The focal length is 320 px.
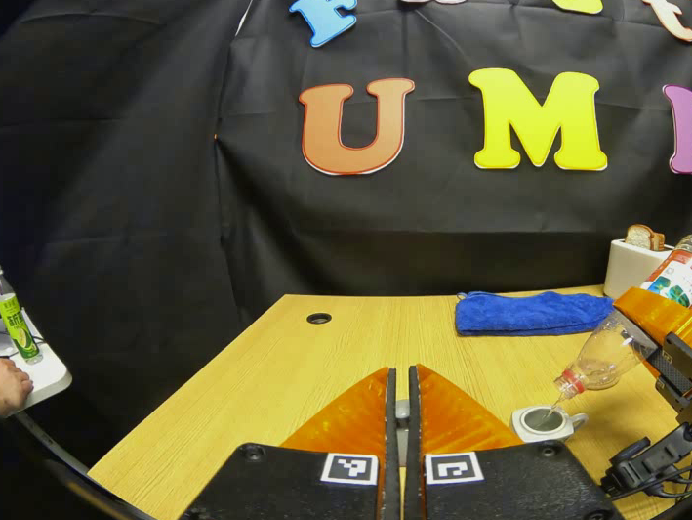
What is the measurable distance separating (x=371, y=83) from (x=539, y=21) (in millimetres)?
552

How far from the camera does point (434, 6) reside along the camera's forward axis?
57.6cm

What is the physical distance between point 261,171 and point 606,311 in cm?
90.6

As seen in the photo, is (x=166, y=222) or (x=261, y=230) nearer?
(x=166, y=222)

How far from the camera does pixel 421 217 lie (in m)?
0.70

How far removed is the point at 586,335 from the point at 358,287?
55.1 cm

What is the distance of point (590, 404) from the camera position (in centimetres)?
26.6

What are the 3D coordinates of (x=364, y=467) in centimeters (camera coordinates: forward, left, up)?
(6.5, -0.1, -6.3)

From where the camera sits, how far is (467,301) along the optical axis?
612mm

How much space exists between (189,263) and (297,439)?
0.76m

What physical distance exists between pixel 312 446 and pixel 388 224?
671mm

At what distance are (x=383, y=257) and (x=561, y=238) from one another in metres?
0.45

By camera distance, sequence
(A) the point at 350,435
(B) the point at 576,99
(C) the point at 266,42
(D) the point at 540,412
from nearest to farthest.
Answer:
(A) the point at 350,435, (D) the point at 540,412, (B) the point at 576,99, (C) the point at 266,42

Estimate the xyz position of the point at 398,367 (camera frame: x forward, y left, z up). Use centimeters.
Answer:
(44.9, -7.5, -18.9)

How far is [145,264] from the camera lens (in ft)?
2.07

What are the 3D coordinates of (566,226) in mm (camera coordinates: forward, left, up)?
(591, -516, 84)

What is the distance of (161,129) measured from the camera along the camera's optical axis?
2.027ft

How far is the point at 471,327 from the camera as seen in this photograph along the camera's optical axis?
0.51 meters

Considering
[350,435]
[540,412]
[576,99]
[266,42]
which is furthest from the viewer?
[266,42]

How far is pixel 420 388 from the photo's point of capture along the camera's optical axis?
4.81 inches

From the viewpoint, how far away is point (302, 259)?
824 millimetres

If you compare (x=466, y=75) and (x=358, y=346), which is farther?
(x=466, y=75)

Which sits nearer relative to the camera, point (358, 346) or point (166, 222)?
point (358, 346)
